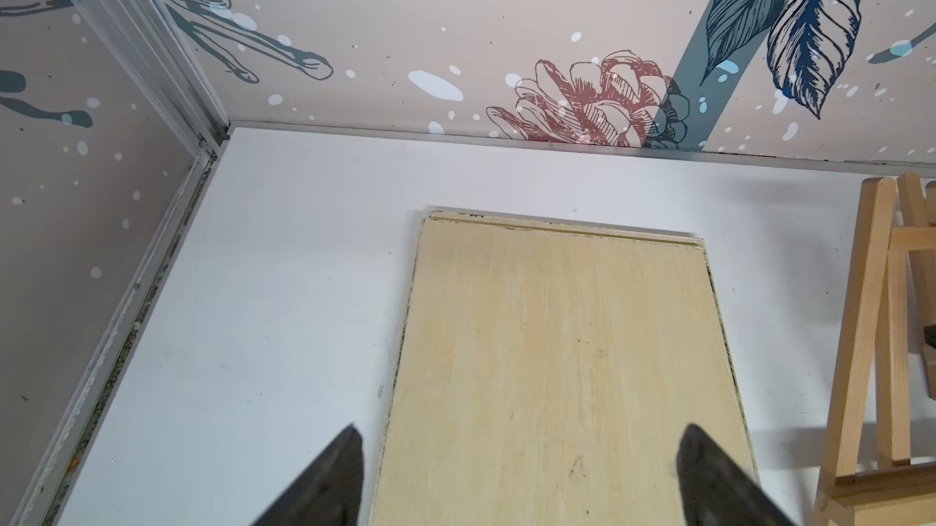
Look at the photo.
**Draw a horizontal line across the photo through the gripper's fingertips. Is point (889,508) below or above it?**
Below

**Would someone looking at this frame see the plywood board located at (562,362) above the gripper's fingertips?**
Yes

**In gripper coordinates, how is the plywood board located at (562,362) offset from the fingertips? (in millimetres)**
Right: 39 millimeters; down: 174 millimeters; forward: 194 millimeters

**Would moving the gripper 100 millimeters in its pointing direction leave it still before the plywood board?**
Yes

